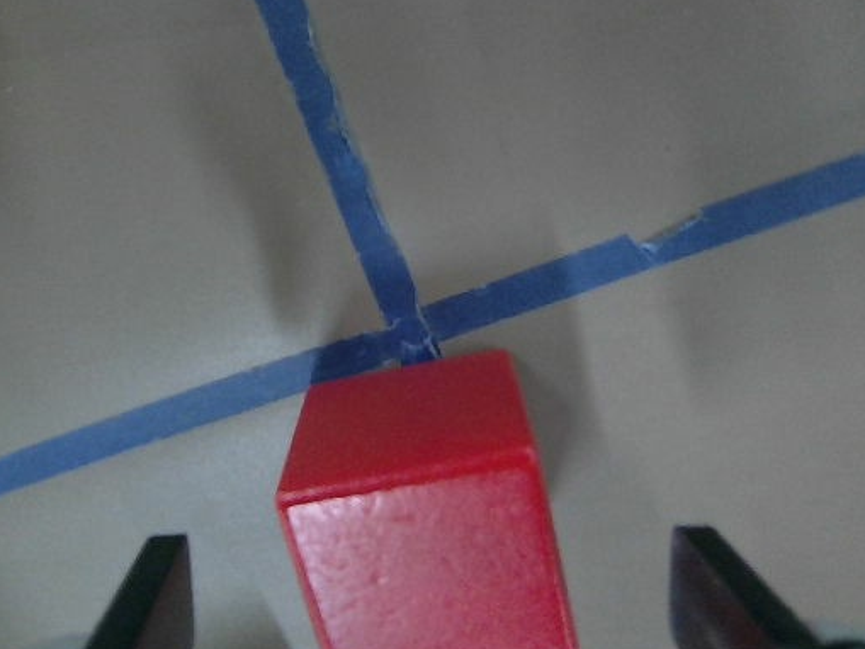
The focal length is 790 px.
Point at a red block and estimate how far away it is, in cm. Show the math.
Position in the image: (415, 502)
Endpoints: (293, 554), (546, 502)
Span in pixels = √((546 − 293)² + (554 − 502)²) = 258 px
True span ≈ 4.9 cm
Depth = focal length × true span / span in pixels = 790 × 4.9 / 258 = 15.0 cm
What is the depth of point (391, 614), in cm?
15.2
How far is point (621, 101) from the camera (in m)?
0.170
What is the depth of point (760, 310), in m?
0.181
